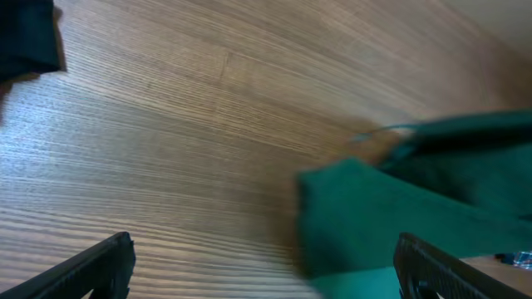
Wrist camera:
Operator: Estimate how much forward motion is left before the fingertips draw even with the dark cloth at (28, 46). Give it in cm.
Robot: 17.9
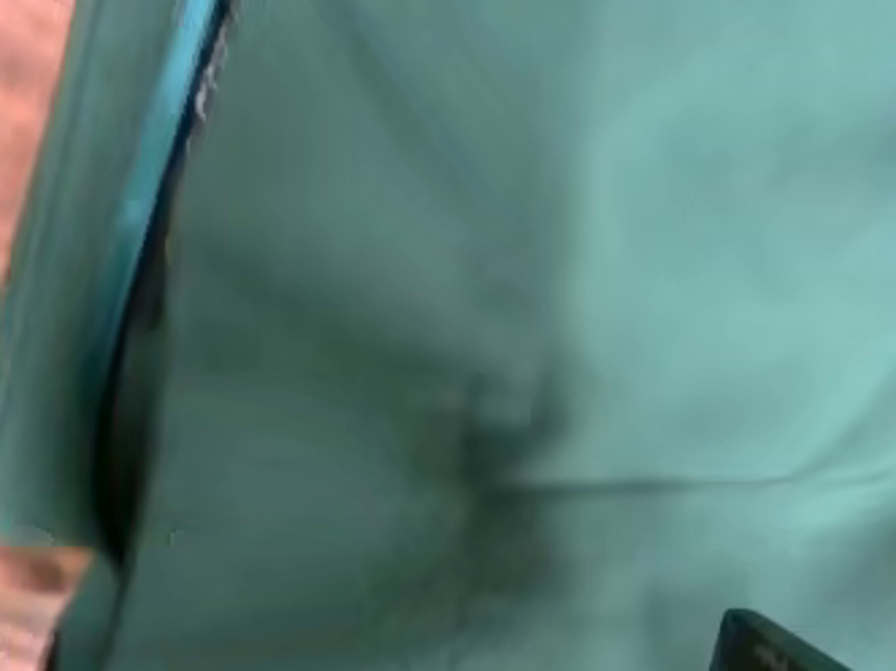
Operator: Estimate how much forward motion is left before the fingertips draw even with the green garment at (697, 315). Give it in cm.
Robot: 4.7
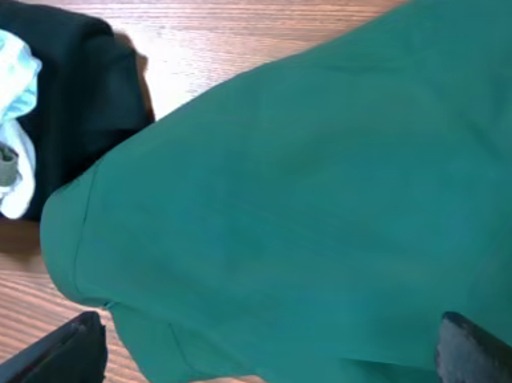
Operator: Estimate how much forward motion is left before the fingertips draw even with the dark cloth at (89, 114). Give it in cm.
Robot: 23.1
